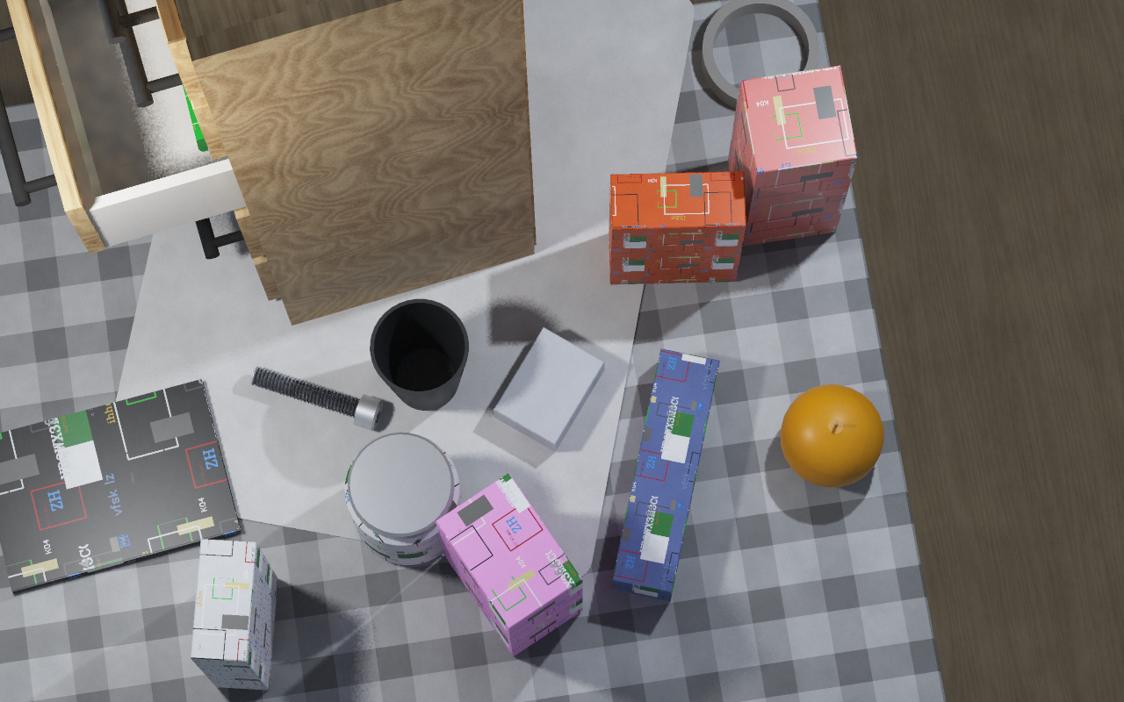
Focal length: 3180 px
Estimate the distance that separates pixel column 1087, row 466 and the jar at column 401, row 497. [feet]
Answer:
4 ft
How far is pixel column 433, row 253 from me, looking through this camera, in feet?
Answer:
8 ft
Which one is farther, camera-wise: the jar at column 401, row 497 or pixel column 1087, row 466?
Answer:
Pixel column 1087, row 466
